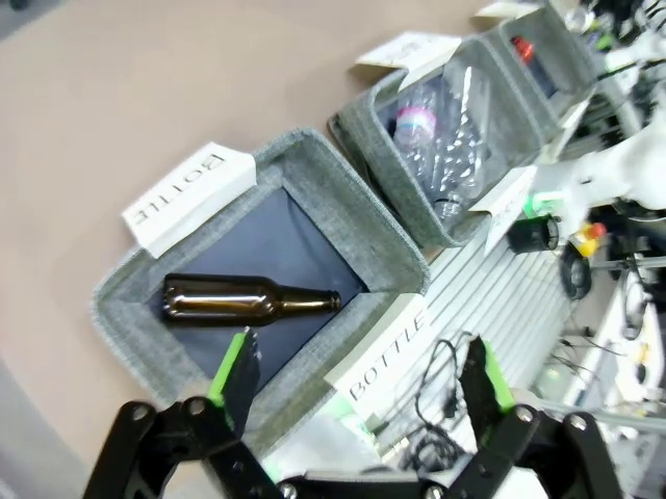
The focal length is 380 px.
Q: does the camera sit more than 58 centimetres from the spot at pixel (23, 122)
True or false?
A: False.
